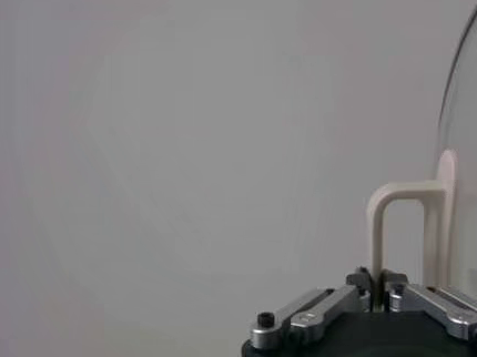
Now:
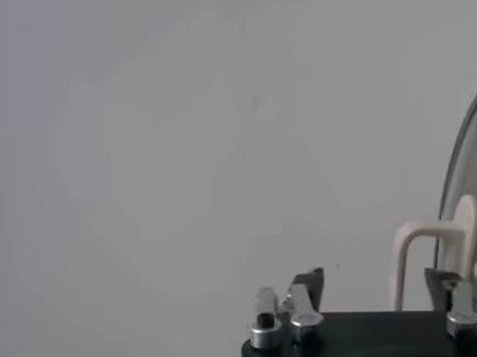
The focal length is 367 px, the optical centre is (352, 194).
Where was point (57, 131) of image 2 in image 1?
out of view
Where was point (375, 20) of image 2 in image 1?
out of view
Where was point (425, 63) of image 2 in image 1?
out of view
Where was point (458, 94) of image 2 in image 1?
out of view
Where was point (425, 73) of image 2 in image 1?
out of view
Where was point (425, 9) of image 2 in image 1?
out of view
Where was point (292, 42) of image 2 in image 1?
out of view
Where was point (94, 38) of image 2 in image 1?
out of view
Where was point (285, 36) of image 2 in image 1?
out of view
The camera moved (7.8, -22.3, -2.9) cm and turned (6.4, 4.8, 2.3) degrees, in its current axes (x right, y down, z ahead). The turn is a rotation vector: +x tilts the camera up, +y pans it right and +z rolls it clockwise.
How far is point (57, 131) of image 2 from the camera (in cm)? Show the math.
Match in image 1: out of view, so can't triangulate
Depth by eye ≈ 50.8 cm
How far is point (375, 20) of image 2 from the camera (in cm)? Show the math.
Match in image 1: out of view, so can't triangulate
Depth by eye ≈ 50.6 cm
